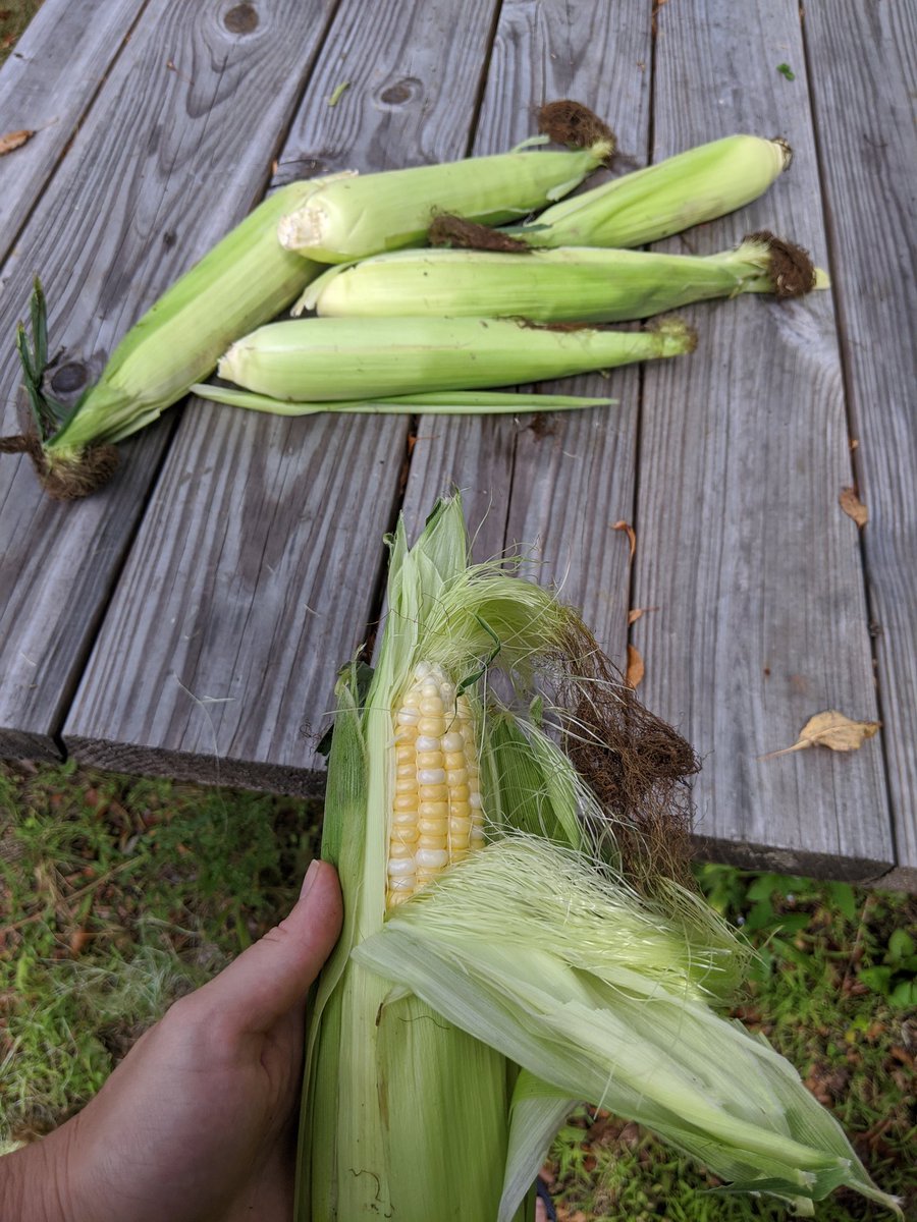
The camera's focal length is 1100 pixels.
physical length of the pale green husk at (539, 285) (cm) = 25.3
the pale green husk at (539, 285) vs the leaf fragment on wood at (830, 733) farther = pale green husk
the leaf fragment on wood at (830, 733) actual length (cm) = 5.3
